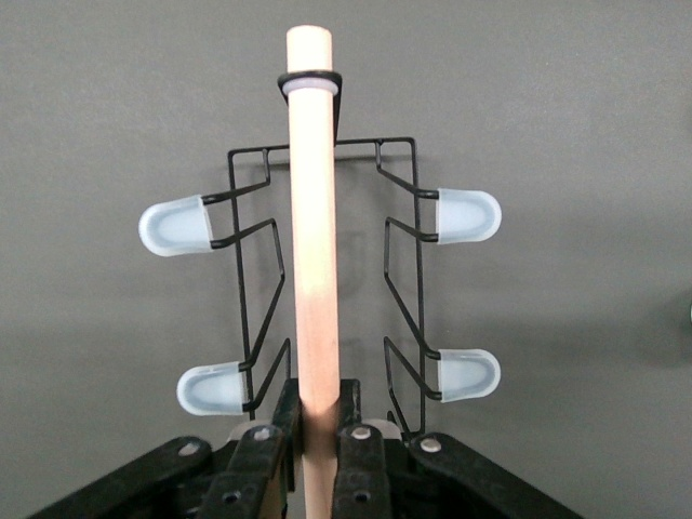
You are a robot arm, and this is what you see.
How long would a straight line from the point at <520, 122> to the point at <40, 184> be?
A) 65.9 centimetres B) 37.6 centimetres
B
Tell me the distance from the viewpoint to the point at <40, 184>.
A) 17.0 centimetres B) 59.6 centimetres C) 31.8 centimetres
C
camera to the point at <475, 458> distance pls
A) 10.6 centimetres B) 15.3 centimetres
A
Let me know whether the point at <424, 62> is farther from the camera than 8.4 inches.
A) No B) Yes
B
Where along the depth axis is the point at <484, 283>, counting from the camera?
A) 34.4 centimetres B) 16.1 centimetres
A
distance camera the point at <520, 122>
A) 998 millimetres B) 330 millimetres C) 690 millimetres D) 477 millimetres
B
